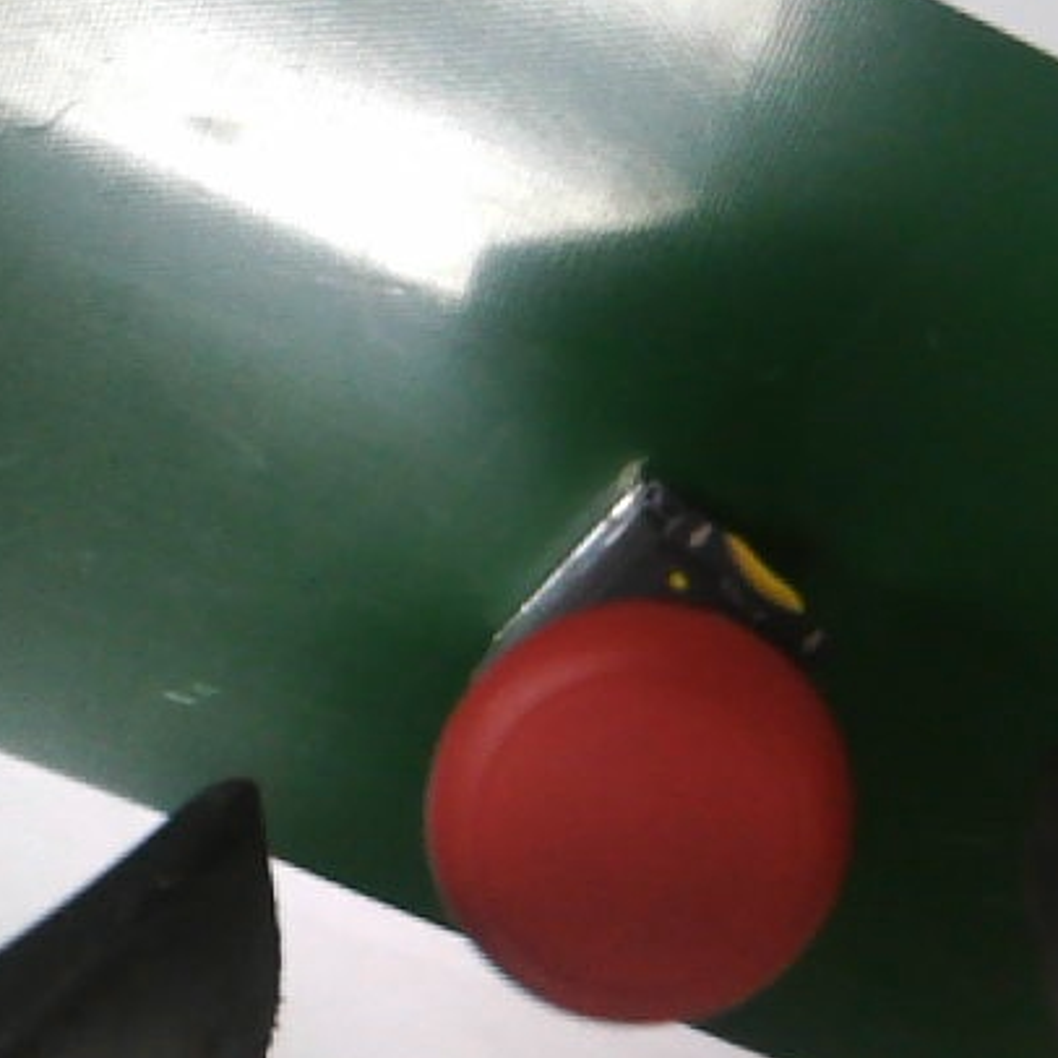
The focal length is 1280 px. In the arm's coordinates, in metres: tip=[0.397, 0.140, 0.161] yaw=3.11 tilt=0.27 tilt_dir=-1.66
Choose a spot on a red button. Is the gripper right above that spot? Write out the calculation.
Red button: at (639, 788)
Where the gripper would land: (672, 869)
Offset right in the image ≈ -0.003 m
Offset up in the image ≈ 0.009 m
Image right, in the arm's axes = (cos(yaw), sin(yaw)) = (cos(3.11), sin(3.11)) = (-1.000, 0.032)
Image up, in the arm's axes = (-sin(yaw), cos(yaw)) = (-0.032, -1.000)
Move = offset right · image right + offset up · image up = -0.003 · (-1.000, 0.032) + 0.009 · (-0.032, -1.000) = (0.003, -0.009) m
Target = tip + move = (0.397, 0.140) + (0.003, -0.009) = (0.400, 0.131) m
Distance to move = √(0.003² + (-0.009)²) = 0.009 m
Lined up (within 0.02 m)? 0.009 < 0.02, so yes
